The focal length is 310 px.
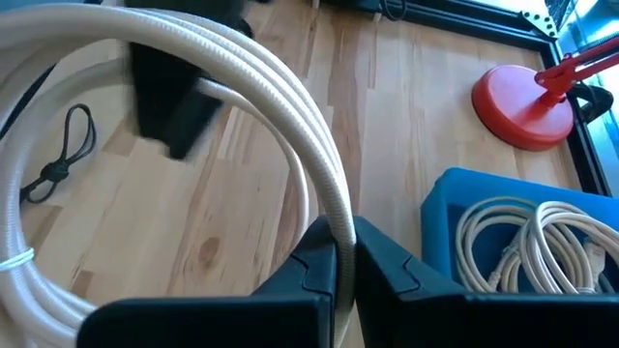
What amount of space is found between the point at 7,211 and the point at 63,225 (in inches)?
9.96

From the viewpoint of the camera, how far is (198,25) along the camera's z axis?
0.295 feet

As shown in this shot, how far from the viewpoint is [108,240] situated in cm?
31.4

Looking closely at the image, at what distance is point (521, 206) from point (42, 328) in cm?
41.9

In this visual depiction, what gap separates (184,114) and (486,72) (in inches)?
21.67

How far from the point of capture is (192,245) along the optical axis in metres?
0.33

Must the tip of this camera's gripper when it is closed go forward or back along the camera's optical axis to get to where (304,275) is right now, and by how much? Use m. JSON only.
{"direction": "back", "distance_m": 0.044}

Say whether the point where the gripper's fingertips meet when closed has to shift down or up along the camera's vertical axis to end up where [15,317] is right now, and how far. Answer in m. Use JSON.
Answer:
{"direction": "down", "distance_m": 0.035}

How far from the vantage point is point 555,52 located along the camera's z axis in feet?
1.80

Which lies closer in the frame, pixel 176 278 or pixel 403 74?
pixel 176 278

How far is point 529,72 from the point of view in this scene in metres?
0.49

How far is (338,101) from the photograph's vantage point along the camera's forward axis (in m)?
0.44

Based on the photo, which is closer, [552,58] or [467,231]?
[467,231]

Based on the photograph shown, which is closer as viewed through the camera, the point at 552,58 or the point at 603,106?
the point at 603,106

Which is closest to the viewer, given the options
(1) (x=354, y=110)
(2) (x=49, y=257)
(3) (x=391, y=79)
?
(2) (x=49, y=257)

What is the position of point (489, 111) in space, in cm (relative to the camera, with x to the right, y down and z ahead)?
(25.3, -9.1, 45.3)

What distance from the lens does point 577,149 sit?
18.17 inches

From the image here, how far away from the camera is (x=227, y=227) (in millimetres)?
339

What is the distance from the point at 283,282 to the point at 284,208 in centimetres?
29.9

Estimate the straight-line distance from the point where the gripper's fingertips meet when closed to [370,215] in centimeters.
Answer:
27.1

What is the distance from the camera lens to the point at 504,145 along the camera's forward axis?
17.87 inches

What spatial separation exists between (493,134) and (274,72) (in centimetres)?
46.4

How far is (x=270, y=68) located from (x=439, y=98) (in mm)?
441

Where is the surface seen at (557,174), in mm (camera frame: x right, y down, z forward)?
(347, 1, 445)

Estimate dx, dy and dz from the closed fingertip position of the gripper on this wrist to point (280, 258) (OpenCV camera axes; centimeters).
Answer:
(-4.7, 7.1, 22.4)

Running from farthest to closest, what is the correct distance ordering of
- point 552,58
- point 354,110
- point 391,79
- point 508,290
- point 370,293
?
1. point 552,58
2. point 391,79
3. point 354,110
4. point 508,290
5. point 370,293

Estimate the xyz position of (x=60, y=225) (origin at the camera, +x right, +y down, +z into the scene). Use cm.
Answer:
(-25.8, 5.2, 31.3)
